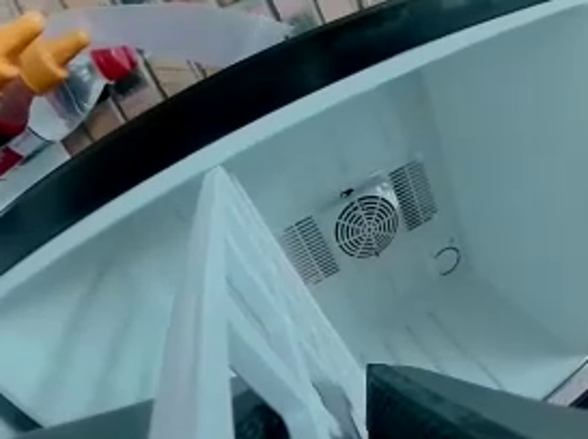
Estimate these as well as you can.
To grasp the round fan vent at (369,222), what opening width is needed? 0.083 metres
